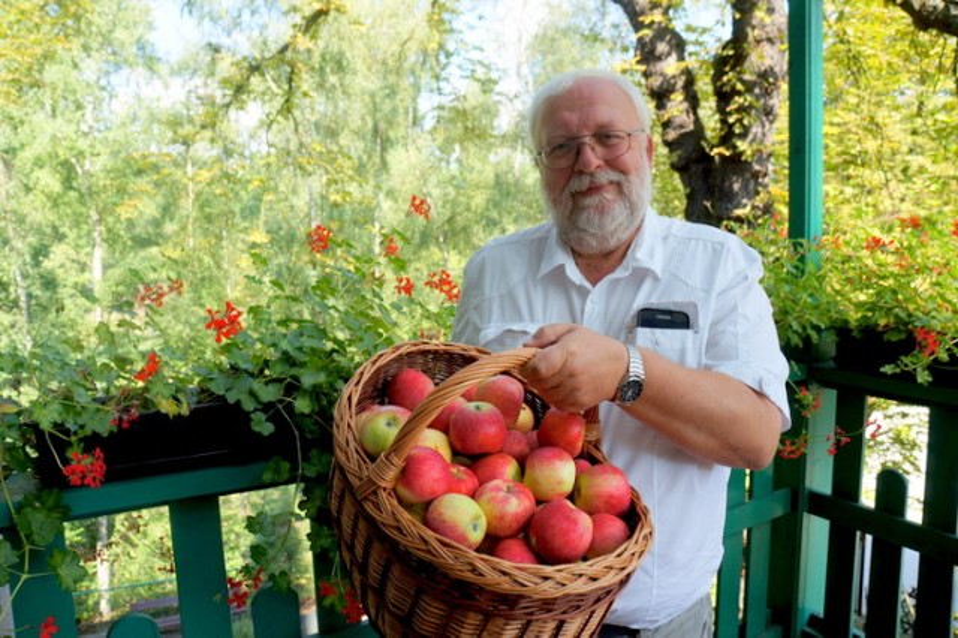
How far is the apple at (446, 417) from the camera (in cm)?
106.6
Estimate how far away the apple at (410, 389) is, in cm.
109.1
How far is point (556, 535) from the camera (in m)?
0.868
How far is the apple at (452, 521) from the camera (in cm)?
84.6
